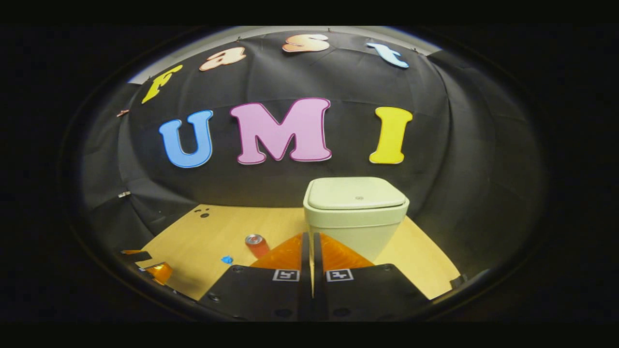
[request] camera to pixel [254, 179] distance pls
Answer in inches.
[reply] 23.9 inches
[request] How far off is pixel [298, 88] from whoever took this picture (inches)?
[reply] 15.1 inches
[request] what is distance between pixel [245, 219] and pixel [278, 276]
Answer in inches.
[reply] 26.2 inches
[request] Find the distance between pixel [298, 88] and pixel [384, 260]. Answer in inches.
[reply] 27.7 inches
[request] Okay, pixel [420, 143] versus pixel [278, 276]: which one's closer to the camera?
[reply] pixel [278, 276]
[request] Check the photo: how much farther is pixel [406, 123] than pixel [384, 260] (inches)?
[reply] 3.1 inches
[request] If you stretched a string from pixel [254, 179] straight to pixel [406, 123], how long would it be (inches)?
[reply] 28.1 inches
